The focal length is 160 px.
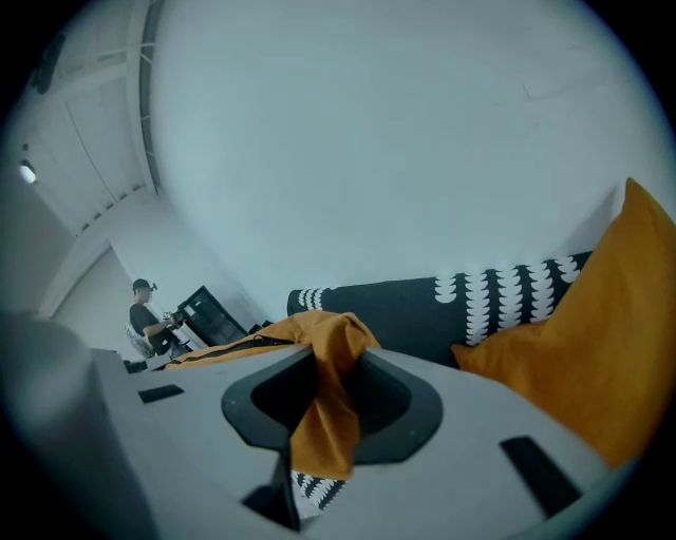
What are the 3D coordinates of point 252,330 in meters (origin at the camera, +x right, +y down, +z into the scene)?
(-1.312, 0.989, 2.225)

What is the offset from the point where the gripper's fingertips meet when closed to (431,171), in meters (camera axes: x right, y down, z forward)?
(0.167, -0.217, 0.123)

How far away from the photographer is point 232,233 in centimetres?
86.5

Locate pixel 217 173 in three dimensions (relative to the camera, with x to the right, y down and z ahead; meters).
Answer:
(-0.558, -0.433, 0.578)

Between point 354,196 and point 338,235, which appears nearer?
point 354,196

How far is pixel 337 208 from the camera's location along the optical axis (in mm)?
388

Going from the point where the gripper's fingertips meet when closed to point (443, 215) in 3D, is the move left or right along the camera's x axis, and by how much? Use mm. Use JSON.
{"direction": "right", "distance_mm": 205}

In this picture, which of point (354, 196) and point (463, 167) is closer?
point (463, 167)

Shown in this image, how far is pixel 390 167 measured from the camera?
0.861ft

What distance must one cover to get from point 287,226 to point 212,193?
0.606m

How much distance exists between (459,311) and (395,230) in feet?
0.746

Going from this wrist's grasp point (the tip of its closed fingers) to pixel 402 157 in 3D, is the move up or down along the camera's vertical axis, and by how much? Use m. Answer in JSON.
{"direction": "up", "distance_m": 0.245}

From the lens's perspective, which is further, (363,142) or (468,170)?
(363,142)

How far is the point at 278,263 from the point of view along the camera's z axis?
0.767 m

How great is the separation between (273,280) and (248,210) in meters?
0.465

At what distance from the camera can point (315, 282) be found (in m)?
0.677

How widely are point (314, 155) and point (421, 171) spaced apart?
234 millimetres

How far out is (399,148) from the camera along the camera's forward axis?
0.232 metres

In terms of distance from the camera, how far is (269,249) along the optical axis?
0.729 metres

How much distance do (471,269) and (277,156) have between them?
55.2 centimetres

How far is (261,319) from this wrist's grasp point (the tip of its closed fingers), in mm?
2501

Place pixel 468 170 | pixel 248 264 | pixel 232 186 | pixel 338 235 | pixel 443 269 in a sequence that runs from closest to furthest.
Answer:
1. pixel 468 170
2. pixel 443 269
3. pixel 338 235
4. pixel 232 186
5. pixel 248 264

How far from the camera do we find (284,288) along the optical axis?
0.932 meters

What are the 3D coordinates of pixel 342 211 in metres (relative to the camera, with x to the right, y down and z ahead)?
(0.012, -0.137, 0.386)

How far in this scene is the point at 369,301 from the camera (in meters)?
0.465

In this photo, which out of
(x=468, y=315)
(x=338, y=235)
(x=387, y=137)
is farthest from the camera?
(x=338, y=235)

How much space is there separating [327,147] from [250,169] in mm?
327
